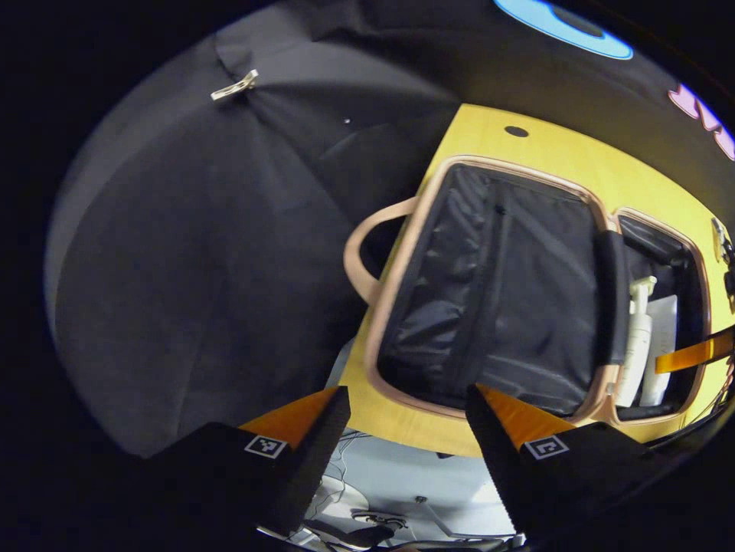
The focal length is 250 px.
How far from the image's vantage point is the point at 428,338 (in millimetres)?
210

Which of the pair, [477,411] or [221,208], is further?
[221,208]

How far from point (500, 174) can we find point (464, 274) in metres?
0.173

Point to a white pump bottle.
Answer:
(638,340)

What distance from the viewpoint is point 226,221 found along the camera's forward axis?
1.257 feet

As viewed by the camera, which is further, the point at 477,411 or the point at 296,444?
the point at 477,411

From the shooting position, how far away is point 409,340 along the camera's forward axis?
0.696ft

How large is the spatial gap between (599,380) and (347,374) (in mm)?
264

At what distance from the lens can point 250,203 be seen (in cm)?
41.6

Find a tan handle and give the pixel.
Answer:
[362, 250]

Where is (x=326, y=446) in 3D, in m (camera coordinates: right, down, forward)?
(-0.025, 0.090, 0.090)

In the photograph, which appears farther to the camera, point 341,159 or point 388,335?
point 341,159

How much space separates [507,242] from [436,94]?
1.741ft

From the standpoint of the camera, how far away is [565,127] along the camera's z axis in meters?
0.350

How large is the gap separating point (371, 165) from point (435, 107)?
0.260 m

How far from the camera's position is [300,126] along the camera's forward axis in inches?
17.13

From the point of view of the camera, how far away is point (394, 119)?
21.13 inches

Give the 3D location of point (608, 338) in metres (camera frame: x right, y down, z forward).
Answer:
(0.230, 0.071, 0.147)

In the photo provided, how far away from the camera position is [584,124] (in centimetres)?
29.1
